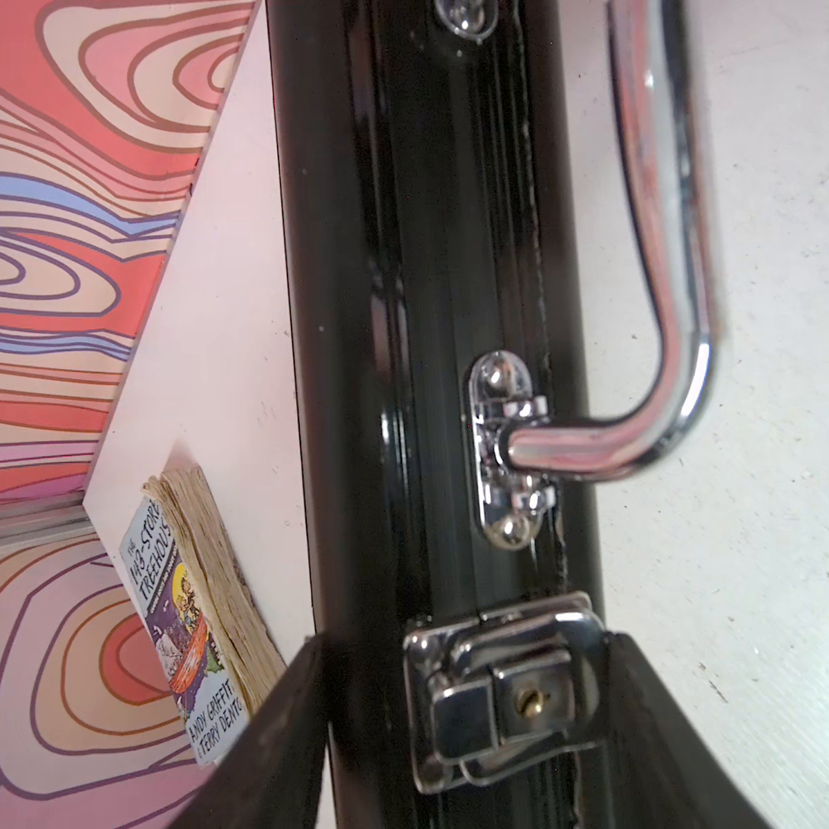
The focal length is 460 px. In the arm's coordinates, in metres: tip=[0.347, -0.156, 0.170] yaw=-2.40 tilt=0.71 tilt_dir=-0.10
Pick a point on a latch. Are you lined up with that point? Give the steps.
Latch: at (505, 671)
Spot straight below the gripper: (450, 670)
Error right in the picture ≈ 0.017 m
Error up in the picture ≈ 0.009 m
Picture right, in the arm's axes = (cos(yaw), sin(yaw)) = (cos(-2.40), sin(-2.40)) = (-0.737, -0.675)
Picture up, in the arm's axes = (-sin(yaw), cos(yaw)) = (0.675, -0.737)
Move = error right · picture right + error up · picture up = 0.017 · (-0.737, -0.675) + 0.009 · (0.675, -0.737) = (-0.006, -0.018) m
Goal = tip + move = (0.347, -0.156) + (-0.006, -0.018) = (0.341, -0.174) m
Length of the move = √((-0.006)² + (-0.018)²) = 0.019 m
Lined up (within 0.02 m)? 0.019 < 0.02, so yes
